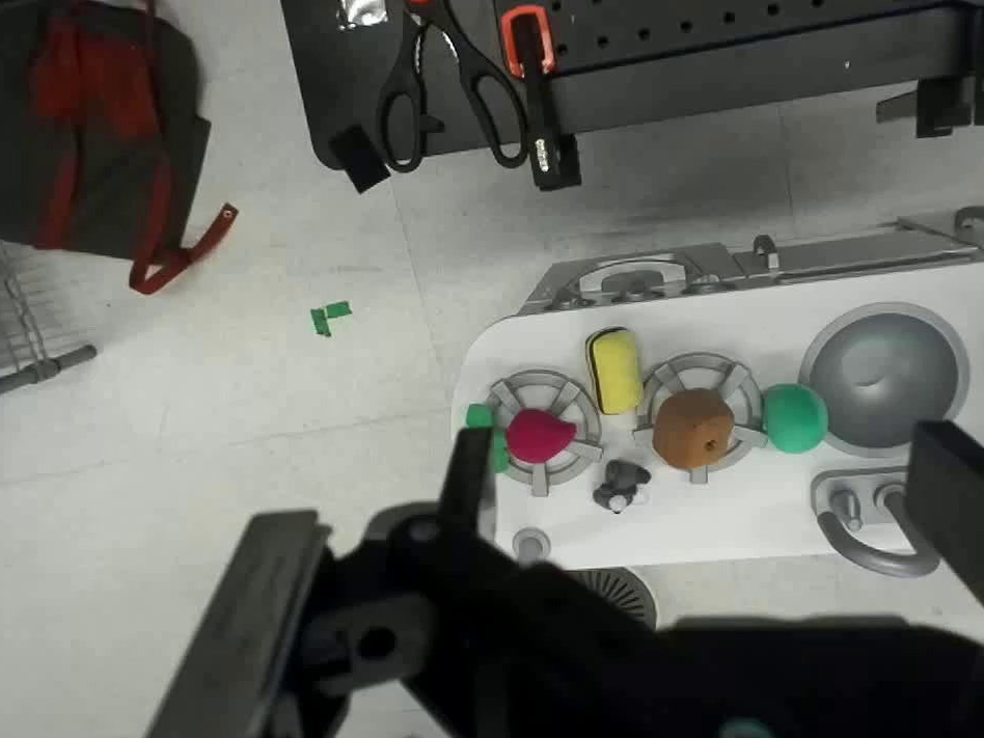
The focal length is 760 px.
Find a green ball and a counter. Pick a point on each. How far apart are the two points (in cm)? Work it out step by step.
Green ball: at (794, 418), depth ≈ 74.7 cm
Counter: at (767, 524), depth ≈ 85.0 cm
Difference in the image plane ≈ 12.4 cm
Depth difference = 85.0 − 74.7 = 10.3 cm
Distance = √(difference in the image plane² + depth difference²) = √(12.4² + 10.3²) = 16.1 cm
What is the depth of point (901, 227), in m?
1.108
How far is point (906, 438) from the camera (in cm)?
80.3
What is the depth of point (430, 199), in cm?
122.2
